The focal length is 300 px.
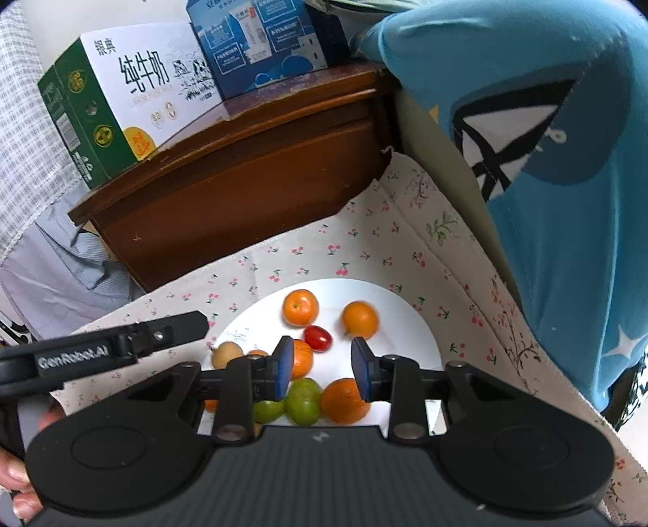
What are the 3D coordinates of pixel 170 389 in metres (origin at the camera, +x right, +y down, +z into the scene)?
(-0.045, 0.035, 0.078)

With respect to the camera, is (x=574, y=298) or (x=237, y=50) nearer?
(x=574, y=298)

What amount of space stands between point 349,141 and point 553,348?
0.298m

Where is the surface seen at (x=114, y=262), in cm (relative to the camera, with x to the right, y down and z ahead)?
(-49.3, -2.4, 59.8)

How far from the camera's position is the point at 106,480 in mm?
34

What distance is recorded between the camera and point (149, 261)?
1.414 feet

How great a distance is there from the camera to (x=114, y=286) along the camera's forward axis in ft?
1.998

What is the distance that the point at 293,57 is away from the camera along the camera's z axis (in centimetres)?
41.2

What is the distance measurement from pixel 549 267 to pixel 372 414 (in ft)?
0.497

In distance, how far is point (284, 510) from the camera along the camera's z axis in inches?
1.43

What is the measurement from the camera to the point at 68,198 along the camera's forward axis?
502 millimetres

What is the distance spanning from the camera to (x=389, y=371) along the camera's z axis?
0.099 metres

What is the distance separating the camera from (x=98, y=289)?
0.570 metres

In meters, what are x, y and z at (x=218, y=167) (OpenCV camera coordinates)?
(-0.125, -0.128, 0.336)

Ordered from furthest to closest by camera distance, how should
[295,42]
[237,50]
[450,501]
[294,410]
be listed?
[237,50] → [295,42] → [294,410] → [450,501]

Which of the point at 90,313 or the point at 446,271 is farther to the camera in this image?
the point at 90,313

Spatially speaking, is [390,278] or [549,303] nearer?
[549,303]

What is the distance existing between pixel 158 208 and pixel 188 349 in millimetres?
201

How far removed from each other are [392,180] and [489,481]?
320 mm

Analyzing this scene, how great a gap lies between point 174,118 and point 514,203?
456 mm

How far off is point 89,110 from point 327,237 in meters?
0.350

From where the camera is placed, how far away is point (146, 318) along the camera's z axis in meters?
0.357

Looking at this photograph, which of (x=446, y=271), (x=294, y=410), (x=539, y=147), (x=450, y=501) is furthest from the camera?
(x=446, y=271)
